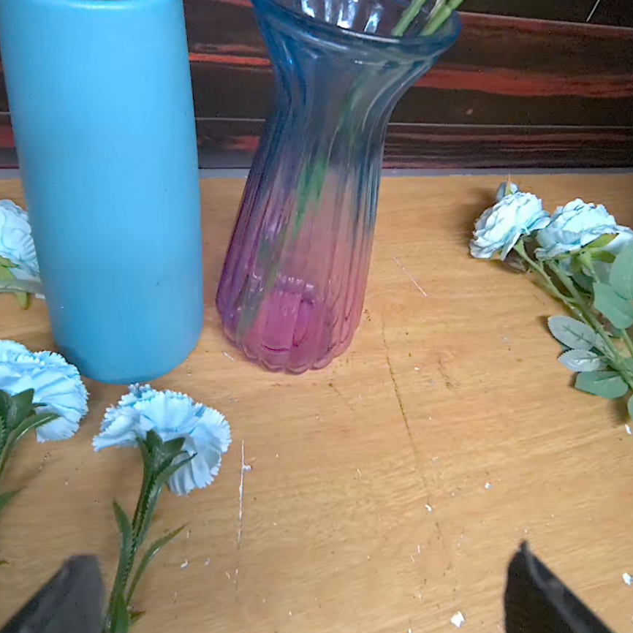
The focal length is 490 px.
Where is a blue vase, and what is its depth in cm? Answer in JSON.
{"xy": [96, 65], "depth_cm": 18.8}
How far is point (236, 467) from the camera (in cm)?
29.7
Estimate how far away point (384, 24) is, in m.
0.251
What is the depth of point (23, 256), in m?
0.318
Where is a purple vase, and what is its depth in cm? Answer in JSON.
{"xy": [330, 4], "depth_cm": 24.9}
